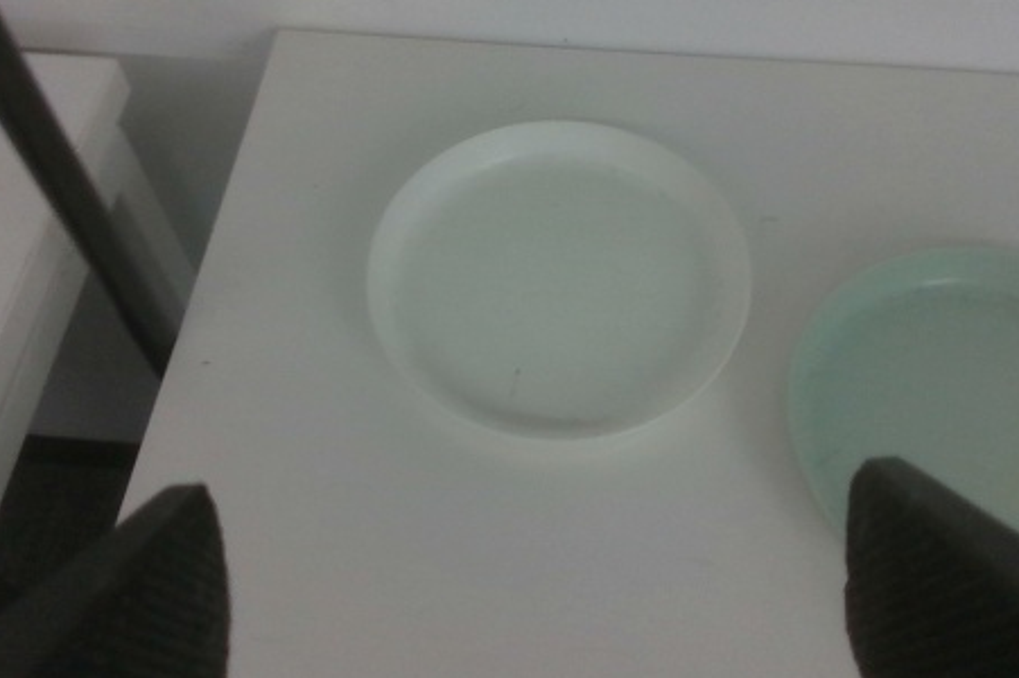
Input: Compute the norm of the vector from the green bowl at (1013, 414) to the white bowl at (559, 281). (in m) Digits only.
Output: 0.225
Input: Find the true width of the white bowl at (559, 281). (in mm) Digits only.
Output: 193
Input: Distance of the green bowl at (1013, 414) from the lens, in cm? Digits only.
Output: 48.6
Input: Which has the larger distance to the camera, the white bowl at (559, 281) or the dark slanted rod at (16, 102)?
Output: white bowl
